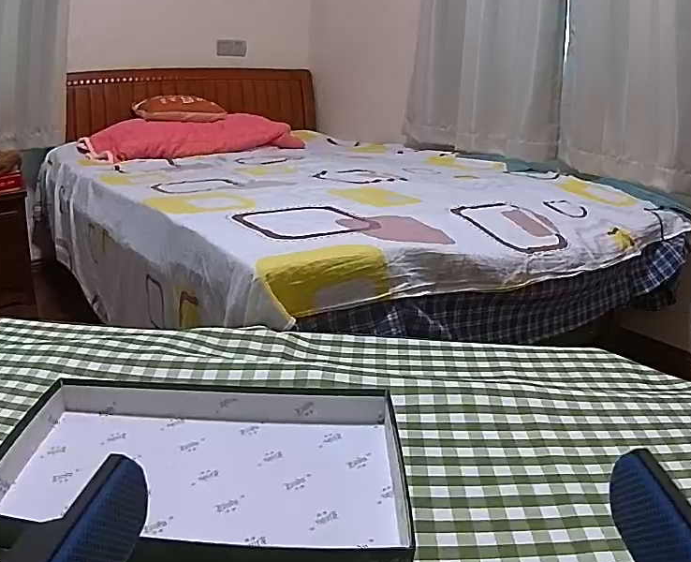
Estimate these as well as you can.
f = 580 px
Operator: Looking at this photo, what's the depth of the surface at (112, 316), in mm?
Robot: Approx. 1449 mm.
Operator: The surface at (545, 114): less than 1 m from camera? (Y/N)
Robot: N.
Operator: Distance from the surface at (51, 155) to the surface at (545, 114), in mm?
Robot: Approx. 2035 mm.
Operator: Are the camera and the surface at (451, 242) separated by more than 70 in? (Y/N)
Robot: N.
